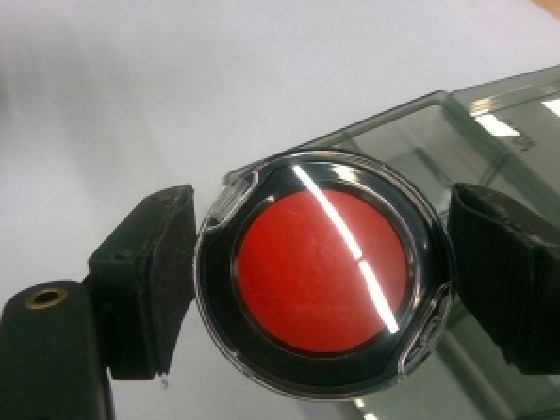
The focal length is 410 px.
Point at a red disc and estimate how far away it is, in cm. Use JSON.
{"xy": [321, 260], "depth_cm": 8.7}
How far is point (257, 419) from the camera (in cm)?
16.8
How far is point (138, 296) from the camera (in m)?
0.066
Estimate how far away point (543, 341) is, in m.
0.071
